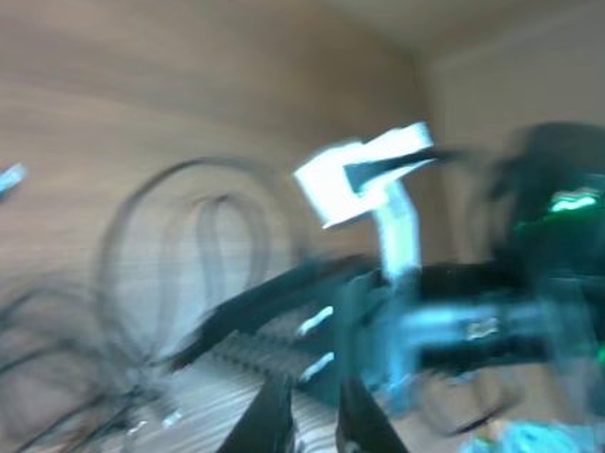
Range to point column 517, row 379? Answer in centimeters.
90.4 centimeters
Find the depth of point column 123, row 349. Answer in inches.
15.6 inches
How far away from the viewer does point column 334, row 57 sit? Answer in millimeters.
734 millimeters
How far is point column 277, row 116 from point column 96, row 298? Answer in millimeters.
326 millimeters
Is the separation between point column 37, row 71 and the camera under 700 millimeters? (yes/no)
Yes
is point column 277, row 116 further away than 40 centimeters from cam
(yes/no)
Yes
